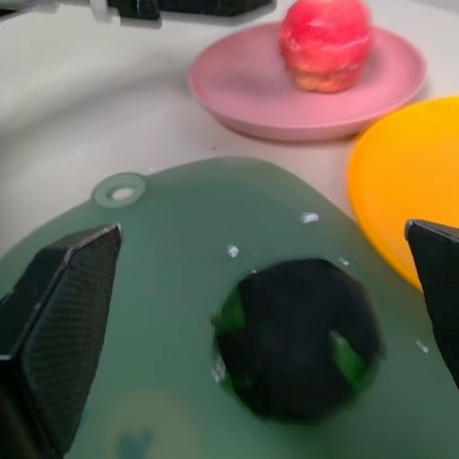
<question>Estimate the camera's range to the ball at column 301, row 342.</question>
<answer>Its depth is about 14.2 centimeters.</answer>
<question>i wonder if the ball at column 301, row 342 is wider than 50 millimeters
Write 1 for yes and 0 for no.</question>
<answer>1</answer>
